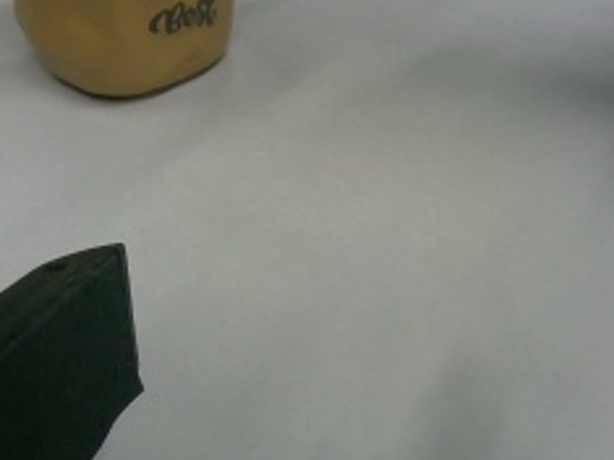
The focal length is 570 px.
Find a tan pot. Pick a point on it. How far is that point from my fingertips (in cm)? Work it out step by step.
Where the fingertips would meet: at (406, 284), depth ≈ 11.4 cm
Tan pot: at (124, 3), depth ≈ 19.7 cm
Ahead = object depth − fingertip depth = 19.7 − 11.4 = 8.3 cm
Right of the fingertips ≈ -9.1 cm
Down from the fingertips ≈ -9.2 cm
Total distance = √(ahead² + right² + down²) = √(8.3² + (-9.1)² + (-9.2)²) = 15.4 cm
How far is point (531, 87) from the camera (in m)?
0.30
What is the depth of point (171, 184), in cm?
20.3
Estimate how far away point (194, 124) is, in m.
0.23
